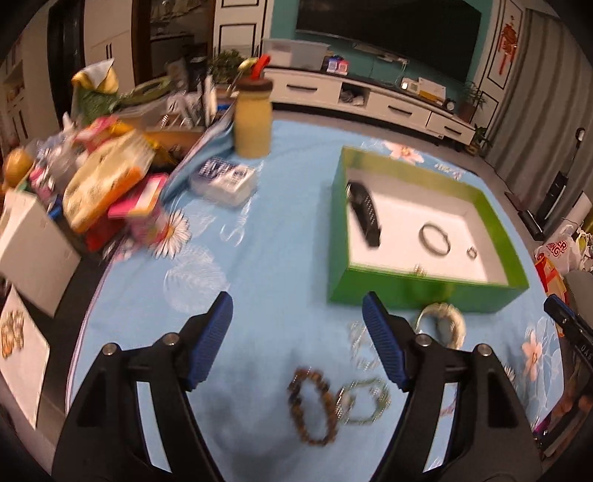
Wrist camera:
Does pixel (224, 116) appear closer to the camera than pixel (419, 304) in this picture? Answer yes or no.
no
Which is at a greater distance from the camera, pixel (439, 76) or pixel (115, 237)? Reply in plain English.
Comparing pixel (439, 76) with pixel (115, 237), the object at greater depth is pixel (439, 76).
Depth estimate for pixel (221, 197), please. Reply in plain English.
Seen from the camera, pixel (221, 197) lies at a depth of 0.289m.
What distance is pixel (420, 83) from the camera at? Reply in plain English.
Pixel (420, 83) is at a depth of 1.564m.
